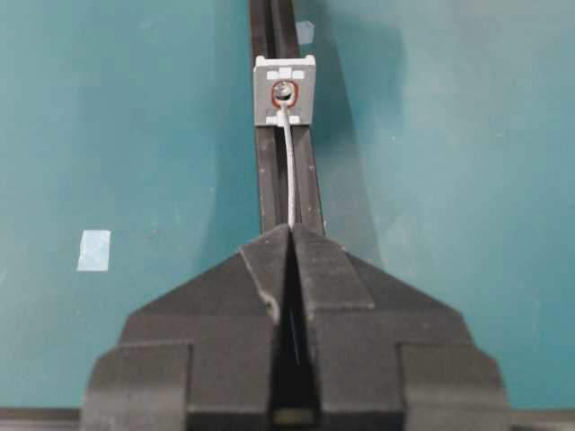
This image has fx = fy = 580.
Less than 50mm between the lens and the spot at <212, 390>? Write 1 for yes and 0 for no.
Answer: 0
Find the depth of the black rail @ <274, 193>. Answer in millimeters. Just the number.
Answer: 189
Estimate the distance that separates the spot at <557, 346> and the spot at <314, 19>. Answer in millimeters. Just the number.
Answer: 200
